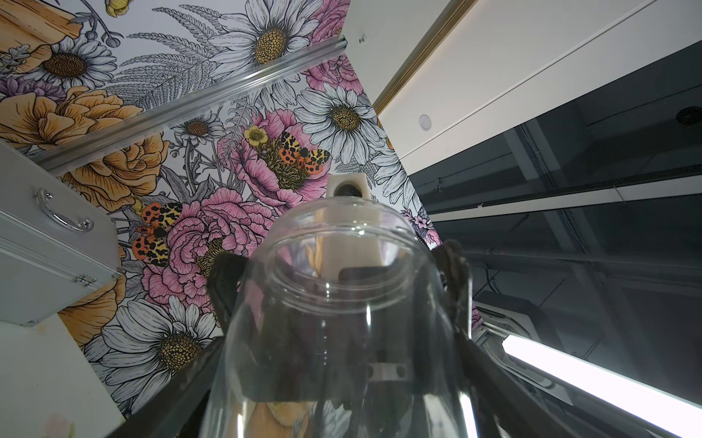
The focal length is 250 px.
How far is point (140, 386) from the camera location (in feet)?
1.923

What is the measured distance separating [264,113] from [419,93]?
1.756m

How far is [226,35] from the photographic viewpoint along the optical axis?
556 mm

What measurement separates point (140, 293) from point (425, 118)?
223.7 cm

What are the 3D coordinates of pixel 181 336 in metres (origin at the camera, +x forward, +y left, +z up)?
(0.623, 0.409, -0.297)

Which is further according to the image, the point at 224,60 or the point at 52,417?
the point at 224,60

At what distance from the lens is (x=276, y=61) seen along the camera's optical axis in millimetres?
734

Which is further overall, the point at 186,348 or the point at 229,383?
the point at 186,348

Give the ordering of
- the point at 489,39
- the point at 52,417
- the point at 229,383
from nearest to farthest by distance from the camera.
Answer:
the point at 229,383 < the point at 52,417 < the point at 489,39

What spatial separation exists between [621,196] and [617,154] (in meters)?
0.823

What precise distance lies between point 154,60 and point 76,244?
369mm

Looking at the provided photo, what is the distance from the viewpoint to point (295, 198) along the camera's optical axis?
29.15 inches

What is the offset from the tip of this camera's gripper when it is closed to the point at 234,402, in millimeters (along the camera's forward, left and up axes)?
(-21, 33, -3)

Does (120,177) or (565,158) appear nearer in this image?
(120,177)

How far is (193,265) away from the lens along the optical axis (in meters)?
0.647

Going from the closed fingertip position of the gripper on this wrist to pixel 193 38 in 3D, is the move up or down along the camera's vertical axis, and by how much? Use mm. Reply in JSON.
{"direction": "up", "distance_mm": 393}

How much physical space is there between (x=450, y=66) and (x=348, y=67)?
4.047 ft

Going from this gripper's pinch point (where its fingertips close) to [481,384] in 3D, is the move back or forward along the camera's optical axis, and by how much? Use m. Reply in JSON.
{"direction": "back", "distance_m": 0.019}

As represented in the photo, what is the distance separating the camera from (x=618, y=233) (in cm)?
191.6

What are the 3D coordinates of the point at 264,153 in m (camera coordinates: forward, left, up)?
(0.728, 0.232, 0.163)

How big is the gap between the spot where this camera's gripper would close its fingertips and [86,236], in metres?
0.610

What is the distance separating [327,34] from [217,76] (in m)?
0.352

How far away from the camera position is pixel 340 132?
2.638ft

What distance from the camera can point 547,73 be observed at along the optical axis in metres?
1.250

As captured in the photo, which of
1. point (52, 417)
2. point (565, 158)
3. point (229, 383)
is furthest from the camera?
point (565, 158)

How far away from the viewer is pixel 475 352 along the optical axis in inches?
3.23

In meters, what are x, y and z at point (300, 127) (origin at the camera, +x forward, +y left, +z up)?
(0.765, 0.134, 0.245)
